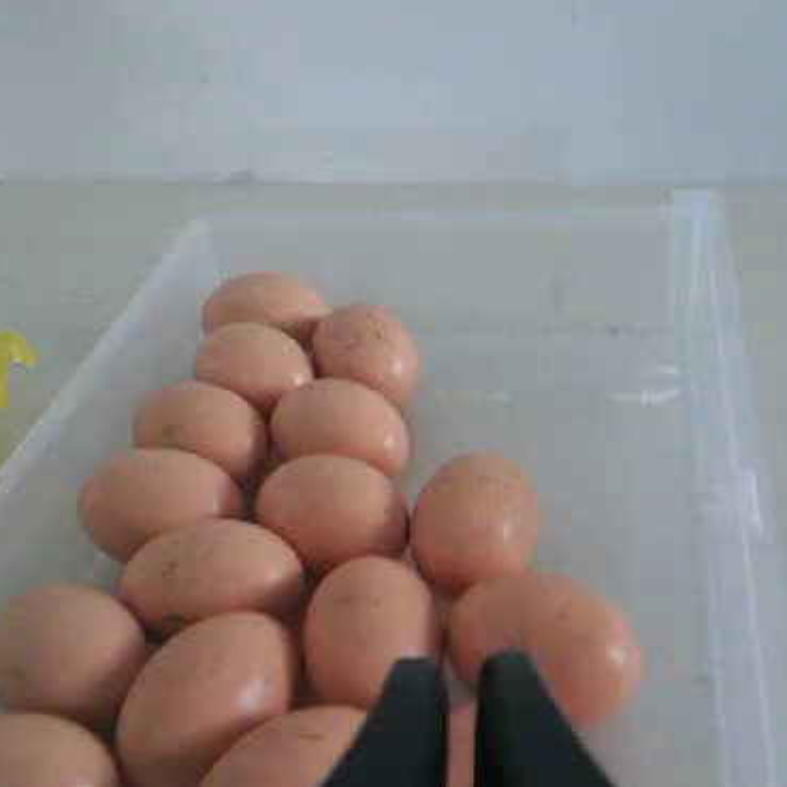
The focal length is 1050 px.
the box near column 576, row 331 lateral offset from jaws: right 6 centimetres
remaining gripper advance to the box near column 576, row 331: 40 centimetres
measured fingertip distance to the brown egg near column 476, row 515: 22 centimetres
